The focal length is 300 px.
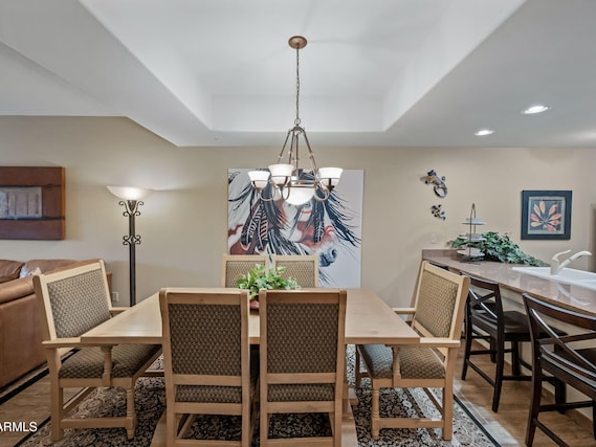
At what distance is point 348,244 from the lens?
151 inches

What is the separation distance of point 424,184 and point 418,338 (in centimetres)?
268

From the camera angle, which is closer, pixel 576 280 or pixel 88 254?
pixel 576 280

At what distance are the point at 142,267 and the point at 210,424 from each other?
2503mm

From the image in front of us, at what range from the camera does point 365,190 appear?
3.84m

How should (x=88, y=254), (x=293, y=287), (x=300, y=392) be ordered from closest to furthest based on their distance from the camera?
(x=300, y=392) → (x=293, y=287) → (x=88, y=254)

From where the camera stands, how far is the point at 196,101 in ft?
8.85

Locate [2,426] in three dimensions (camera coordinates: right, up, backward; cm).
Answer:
(-191, -132, -195)

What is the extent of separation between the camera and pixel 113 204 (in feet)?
12.6

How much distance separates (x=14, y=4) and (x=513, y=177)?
15.6 feet

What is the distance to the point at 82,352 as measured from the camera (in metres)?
1.89

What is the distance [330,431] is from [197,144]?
3.30 metres

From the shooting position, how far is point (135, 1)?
1607mm

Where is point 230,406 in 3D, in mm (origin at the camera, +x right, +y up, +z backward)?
(-350, -958, -1572)

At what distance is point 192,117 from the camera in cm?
272

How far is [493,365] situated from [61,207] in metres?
5.07

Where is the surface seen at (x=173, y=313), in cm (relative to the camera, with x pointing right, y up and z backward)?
(-62, -45, -149)

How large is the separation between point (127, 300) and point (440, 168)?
4.36 meters

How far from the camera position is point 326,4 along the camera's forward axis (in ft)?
5.70

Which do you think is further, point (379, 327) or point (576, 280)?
point (576, 280)

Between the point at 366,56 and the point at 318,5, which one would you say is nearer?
the point at 318,5

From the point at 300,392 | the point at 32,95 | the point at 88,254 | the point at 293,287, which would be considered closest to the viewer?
the point at 300,392

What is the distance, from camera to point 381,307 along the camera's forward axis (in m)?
2.18
